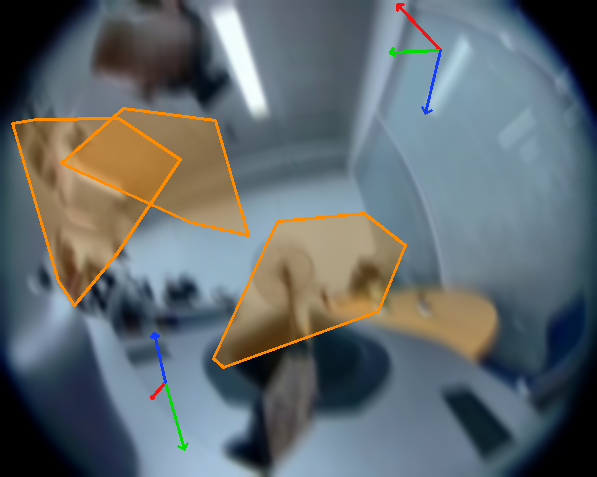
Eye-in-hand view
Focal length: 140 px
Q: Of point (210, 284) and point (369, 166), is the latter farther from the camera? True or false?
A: False.
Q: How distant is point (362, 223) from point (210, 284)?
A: 2.85 metres.
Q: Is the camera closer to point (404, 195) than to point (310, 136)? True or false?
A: True.
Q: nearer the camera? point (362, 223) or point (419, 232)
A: Point (419, 232).
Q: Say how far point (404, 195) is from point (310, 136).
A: 2.25 metres.
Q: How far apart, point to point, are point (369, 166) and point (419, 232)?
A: 1.08 metres.
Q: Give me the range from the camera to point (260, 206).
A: 2.47 metres.
